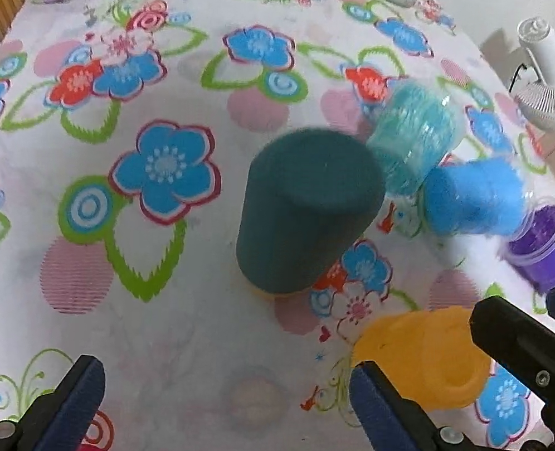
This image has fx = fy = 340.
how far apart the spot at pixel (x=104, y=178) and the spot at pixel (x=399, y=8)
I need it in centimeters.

around 50.4 cm

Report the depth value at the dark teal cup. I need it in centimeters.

around 13.2 cm

